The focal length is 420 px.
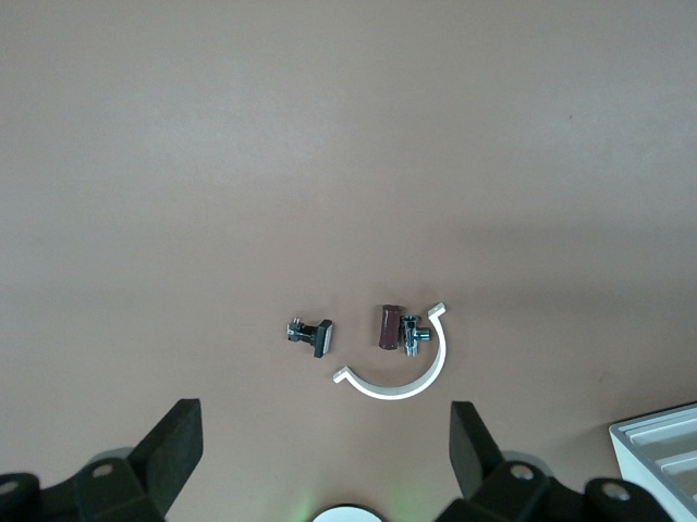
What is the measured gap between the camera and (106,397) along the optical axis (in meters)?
0.689

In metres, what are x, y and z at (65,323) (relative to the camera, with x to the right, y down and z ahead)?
(-0.455, 0.092, 0.666)

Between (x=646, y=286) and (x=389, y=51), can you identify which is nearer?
(x=389, y=51)

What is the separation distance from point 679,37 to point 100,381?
96.3cm

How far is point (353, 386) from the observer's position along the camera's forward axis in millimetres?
658

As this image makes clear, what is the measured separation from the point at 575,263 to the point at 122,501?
0.629m

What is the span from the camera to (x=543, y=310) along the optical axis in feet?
2.016

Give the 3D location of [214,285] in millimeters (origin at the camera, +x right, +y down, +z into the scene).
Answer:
(-209, 30, 638)

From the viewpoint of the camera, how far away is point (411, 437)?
0.671 m

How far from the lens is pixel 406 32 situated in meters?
0.547

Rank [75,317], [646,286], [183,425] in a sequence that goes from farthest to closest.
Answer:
1. [75,317]
2. [646,286]
3. [183,425]

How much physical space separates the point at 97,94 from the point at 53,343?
0.396m

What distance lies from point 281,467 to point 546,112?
2.202ft

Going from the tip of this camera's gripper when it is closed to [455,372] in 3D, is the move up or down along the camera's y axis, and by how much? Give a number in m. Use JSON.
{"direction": "down", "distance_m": 0.101}

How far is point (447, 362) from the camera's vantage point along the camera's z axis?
64.0cm

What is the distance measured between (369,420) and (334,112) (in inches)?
18.40

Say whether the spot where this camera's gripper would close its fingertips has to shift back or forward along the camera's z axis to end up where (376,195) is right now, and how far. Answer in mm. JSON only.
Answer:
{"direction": "forward", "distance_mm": 430}

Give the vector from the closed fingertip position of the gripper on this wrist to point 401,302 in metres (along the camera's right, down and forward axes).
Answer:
(0.083, -0.007, 0.461)

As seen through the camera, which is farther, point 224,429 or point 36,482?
point 224,429

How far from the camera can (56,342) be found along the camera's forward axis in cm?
67.3

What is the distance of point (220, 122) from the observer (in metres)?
0.586

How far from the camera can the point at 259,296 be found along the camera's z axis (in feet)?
2.090

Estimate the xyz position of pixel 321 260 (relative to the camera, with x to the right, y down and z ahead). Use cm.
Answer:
(-4.4, -0.8, 61.9)

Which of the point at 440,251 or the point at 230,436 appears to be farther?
the point at 230,436

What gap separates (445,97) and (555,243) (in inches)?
10.02

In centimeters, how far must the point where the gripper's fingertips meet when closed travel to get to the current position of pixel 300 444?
57.4

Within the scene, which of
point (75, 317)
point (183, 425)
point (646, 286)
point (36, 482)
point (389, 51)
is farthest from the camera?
point (75, 317)
